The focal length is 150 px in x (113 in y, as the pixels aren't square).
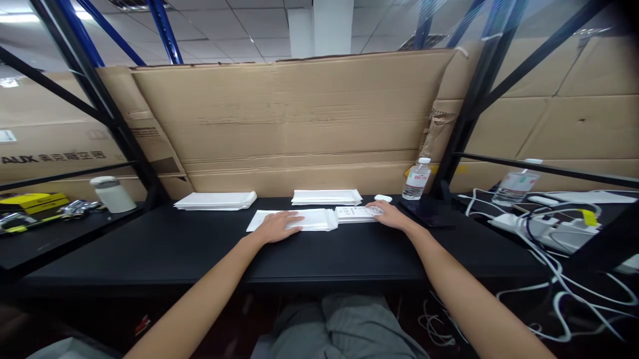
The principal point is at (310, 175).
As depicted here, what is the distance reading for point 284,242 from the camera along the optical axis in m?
0.400

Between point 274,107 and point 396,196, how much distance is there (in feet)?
2.052

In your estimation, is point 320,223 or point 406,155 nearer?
point 320,223

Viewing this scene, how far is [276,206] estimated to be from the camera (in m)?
0.553

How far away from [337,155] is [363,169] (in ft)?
0.436

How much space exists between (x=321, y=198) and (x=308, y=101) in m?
0.439

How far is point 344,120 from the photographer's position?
1.735 feet

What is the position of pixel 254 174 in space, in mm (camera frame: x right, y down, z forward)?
(-230, -7, 627)

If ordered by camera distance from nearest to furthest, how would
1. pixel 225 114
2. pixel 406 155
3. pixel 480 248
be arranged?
pixel 480 248
pixel 225 114
pixel 406 155

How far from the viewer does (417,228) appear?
13.40 inches

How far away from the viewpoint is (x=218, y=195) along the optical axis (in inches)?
23.11

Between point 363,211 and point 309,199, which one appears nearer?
point 363,211

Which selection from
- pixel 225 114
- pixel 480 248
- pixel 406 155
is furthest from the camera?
pixel 406 155

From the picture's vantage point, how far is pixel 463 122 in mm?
503

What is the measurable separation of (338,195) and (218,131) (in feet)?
1.722

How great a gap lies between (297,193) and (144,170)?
59.0 centimetres

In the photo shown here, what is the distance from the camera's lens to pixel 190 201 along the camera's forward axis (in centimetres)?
56.9

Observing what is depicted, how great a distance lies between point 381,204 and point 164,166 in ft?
2.644

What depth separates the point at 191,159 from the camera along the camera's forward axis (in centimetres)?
59.1

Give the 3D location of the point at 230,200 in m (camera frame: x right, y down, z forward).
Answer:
(-0.299, 0.118, 0.567)

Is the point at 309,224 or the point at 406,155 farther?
the point at 406,155

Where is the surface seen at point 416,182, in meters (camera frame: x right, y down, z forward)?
(0.375, 0.032, 0.548)

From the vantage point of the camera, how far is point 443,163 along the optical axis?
581 millimetres
